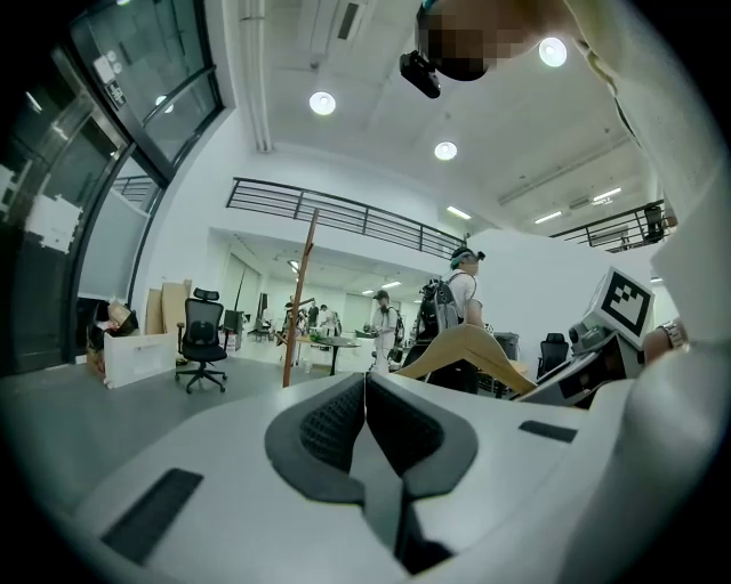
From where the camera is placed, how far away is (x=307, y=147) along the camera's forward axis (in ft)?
11.63

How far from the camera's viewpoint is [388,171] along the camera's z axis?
4.14 metres

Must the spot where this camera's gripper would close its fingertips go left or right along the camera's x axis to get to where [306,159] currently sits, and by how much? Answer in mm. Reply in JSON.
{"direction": "left", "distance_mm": 1578}

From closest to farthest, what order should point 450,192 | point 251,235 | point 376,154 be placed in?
point 251,235
point 376,154
point 450,192

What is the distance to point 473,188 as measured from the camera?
4.17 metres

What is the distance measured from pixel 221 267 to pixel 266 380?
3.11 meters

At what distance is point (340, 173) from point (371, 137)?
1.19m

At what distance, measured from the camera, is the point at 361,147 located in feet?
11.70

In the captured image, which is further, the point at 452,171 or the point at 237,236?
the point at 452,171

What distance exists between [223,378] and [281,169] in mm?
4564

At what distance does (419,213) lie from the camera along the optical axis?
4.48 meters

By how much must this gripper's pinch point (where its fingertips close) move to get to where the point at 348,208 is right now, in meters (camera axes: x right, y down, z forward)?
(-0.432, -2.017, 3.762)

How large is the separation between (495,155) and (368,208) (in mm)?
3579

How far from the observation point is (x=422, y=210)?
4531mm

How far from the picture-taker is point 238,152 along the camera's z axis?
274.7 cm

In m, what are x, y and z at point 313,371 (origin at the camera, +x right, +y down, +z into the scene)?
(-1.078, 1.651, 3.228)

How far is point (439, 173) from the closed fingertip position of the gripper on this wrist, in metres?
5.40

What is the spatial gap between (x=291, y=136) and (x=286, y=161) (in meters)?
0.66

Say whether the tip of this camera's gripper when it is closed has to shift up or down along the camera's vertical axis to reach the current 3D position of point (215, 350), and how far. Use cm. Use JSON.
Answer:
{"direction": "down", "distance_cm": 71.2}

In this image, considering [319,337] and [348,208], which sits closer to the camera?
[319,337]

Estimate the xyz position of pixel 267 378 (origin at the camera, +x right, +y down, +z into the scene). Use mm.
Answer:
(-1626, 1452, 2432)

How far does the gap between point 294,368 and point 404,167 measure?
5.58m

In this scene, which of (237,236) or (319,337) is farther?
(237,236)

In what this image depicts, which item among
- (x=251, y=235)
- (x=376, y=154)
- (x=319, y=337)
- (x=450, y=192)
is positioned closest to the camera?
(x=319, y=337)

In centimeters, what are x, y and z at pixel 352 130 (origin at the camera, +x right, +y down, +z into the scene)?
(-33.5, -373.4, 316.1)

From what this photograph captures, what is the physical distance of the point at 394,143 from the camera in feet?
11.11

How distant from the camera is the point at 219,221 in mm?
2837
